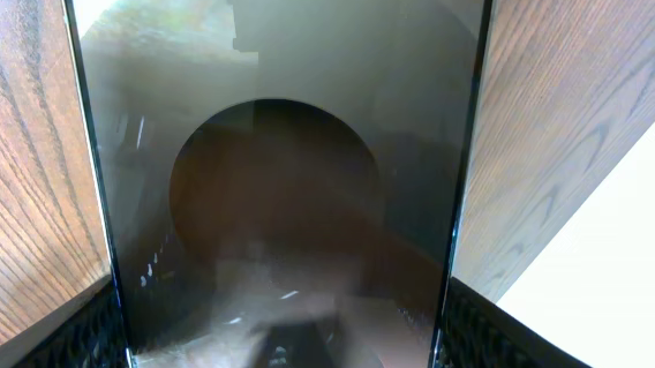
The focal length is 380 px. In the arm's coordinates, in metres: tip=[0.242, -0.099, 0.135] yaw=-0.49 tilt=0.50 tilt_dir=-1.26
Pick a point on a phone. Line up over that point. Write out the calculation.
Phone: at (279, 70)
Going straight down, the gripper lands at: (285, 298)
Gap right in the picture ≈ 0.008 m
Gap up in the picture ≈ 0.051 m
Picture right, in the arm's axes = (cos(yaw), sin(yaw)) = (cos(-0.49), sin(-0.49)) = (0.882, -0.471)
Picture up, in the arm's axes = (-sin(yaw), cos(yaw)) = (0.471, 0.882)
Move = gap right × picture right + gap up × picture up = 0.008 × (0.882, -0.471) + 0.051 × (0.471, 0.882) = (0.031, 0.041) m
New position = tip + move = (0.242, -0.099) + (0.031, 0.041) = (0.273, -0.058) m
Length of the move = √(0.031² + 0.041²) = 0.051 m
Lined up before moving (within 0.02 m)? 0.051 ≥ 0.02, so no
